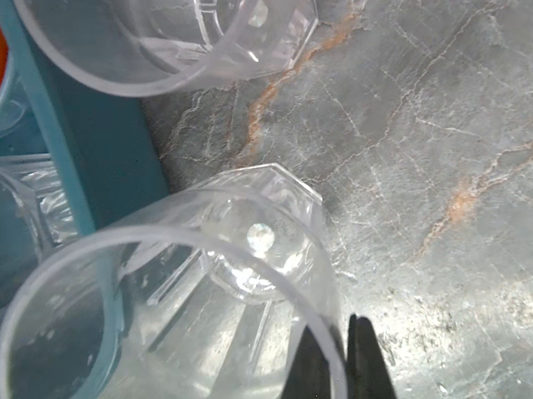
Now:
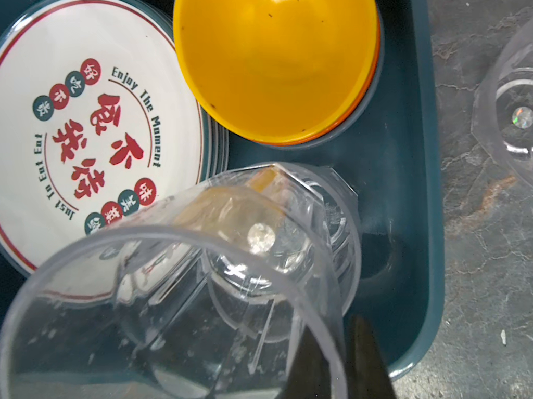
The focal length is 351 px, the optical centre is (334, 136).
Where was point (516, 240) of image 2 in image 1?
[297, 164]
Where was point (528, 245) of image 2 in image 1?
[312, 165]
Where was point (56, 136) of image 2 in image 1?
out of view
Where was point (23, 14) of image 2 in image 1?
out of view
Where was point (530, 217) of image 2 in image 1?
[304, 131]
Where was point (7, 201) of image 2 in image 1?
out of view
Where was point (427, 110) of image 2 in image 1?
[8, 35]
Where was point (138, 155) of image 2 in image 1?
out of view
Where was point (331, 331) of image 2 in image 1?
on the gripper
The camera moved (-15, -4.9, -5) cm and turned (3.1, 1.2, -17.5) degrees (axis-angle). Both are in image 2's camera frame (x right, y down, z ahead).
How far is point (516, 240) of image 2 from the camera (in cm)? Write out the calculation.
In image 1: (297, 164)
Lens distortion: small, but non-square pixels can throw off triangulation
Depth by eye ≈ 23.5 cm
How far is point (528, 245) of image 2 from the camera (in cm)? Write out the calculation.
In image 1: (312, 165)
Lens distortion: small, but non-square pixels can throw off triangulation
Depth by eye ≈ 23.3 cm
